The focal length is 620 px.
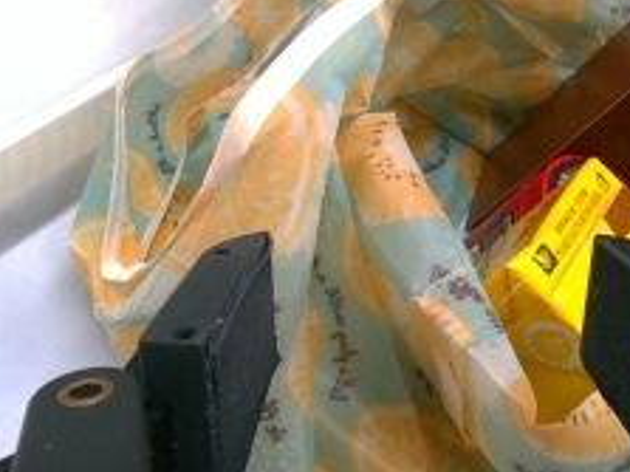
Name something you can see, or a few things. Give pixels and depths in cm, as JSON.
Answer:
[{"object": "yellow carton", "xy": [555, 258], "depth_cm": 13.9}]

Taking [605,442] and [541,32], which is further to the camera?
[541,32]

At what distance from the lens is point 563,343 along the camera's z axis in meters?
0.134

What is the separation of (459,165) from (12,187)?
7.93 inches

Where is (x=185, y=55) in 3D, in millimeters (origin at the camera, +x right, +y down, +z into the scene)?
(-45, -63, 223)

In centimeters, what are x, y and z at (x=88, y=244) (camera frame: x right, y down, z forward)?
(-6.8, 0.3, 19.4)

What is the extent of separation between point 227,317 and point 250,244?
0.024 meters

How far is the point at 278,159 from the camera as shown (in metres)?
0.138

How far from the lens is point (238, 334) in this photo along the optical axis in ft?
0.274

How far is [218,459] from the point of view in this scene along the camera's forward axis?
77 mm

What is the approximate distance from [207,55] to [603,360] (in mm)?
183

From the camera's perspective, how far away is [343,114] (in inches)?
6.24

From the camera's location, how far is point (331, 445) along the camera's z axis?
0.535 feet

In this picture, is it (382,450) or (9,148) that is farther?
(9,148)

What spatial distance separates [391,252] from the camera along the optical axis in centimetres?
14.3

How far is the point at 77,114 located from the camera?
0.202 metres

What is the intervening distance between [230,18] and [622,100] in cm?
14.8
